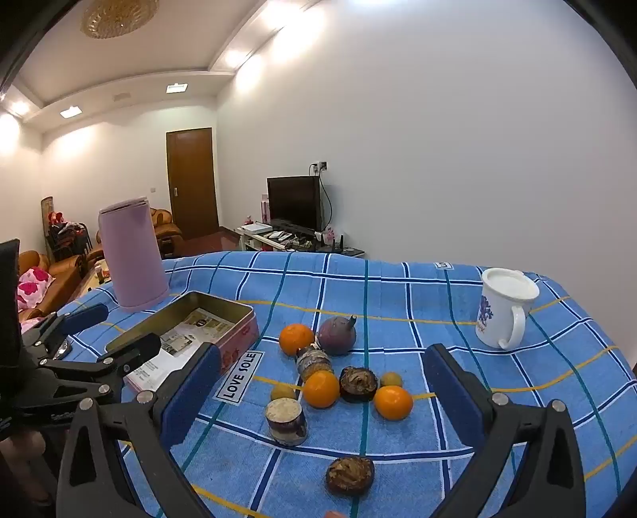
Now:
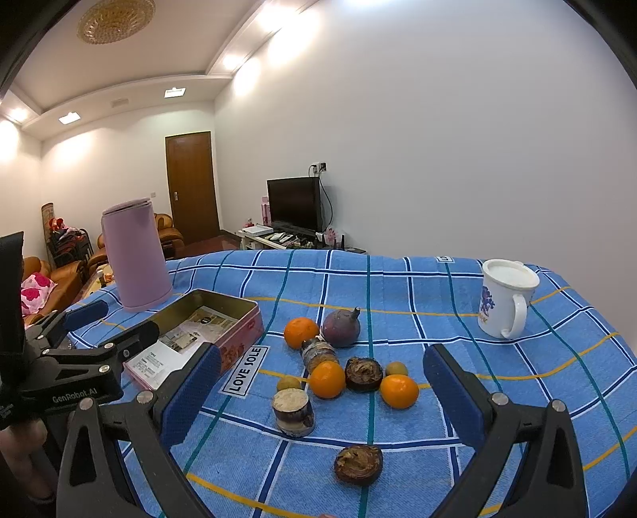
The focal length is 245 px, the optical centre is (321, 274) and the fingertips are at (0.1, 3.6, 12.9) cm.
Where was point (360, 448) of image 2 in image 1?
[352, 460]
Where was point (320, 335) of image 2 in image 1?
[315, 343]
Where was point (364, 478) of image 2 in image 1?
[356, 490]
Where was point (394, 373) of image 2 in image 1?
[389, 383]
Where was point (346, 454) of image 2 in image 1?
[338, 465]
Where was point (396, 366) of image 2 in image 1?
[391, 376]
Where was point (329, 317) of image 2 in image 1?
[325, 324]
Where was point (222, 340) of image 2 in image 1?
[218, 344]
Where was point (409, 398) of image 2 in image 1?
[403, 410]
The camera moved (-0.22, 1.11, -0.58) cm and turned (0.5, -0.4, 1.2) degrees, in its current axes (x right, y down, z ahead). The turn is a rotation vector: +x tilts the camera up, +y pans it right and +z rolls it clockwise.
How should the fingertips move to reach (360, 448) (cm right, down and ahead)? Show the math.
Same point in image 1: (352, 460)
Lens distortion: too large to triangulate
Depth ≈ 16.2 cm
Right of the camera ≈ 3.2 cm
Down from the camera ≈ 14.3 cm
Offset = (right, down, depth) − fingertips = (3.2, 14.3, 16.2) − (0.1, 3.6, 12.9) = (3.1, 10.7, 3.3) cm
Between the fingers? no
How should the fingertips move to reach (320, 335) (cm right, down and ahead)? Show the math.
Same point in image 1: (315, 343)
Lens distortion: small
Without the rotation = (315, 343) rotated by (-0.5, 0.4, -1.2) degrees = (318, 345)
Disparity in y = 345 − 335 = 10 px
Pixels from centre = 345 − 274 = 71 px
Depth = (focal length × move down − pixels from centre × move ahead) ÷ disparity = (245 × 1.11 − 71 × (-0.58)) ÷ 10 = (271.95 − (-41.18)) ÷ 10 = 313.13 ÷ 10 = 31.3 cm
Right of the camera = (x − centre x) × depth ÷ focal length = (320 − 321) × 31.3 ÷ 245 = -0.1 cm
Down from the camera = (y − centre y) × depth ÷ focal length = (335 − 274) × 31.3 ÷ 245 = 7.8 cm
Offset = (right, down, depth) − fingertips = (-0.1, 7.8, 31.3) − (0.1, 3.6, 12.9) = (-0.2, 4.2, 18.4) cm
Between the fingers? no
